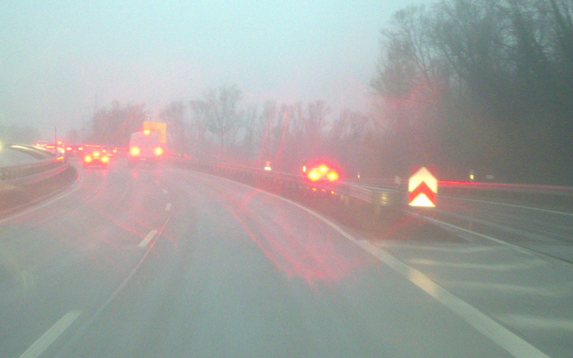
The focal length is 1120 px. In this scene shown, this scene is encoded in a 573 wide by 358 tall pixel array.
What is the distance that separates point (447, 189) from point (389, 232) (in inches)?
53.0

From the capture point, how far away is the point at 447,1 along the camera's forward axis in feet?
68.3

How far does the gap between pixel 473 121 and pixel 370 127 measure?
76.1 inches

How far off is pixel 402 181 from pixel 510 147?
6.93 feet

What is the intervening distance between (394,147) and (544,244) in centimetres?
331

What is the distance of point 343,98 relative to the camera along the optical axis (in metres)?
21.1

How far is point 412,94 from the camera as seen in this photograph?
21.1 metres

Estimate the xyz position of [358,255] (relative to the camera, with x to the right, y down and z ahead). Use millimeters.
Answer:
(1358, 1423, 21091)

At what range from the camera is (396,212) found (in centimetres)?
2116

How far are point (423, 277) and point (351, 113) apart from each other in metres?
3.37

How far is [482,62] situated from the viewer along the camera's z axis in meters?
21.0

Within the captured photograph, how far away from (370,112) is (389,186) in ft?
4.68

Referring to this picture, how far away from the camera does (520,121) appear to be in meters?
20.9

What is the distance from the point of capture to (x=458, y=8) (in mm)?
20828

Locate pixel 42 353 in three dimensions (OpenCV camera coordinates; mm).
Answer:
(-1876, 1335, 8595)

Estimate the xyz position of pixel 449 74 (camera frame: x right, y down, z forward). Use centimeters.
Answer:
(306, -195, 2108)

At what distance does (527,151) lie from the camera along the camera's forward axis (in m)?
20.9

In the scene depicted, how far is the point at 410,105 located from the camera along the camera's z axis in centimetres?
2111
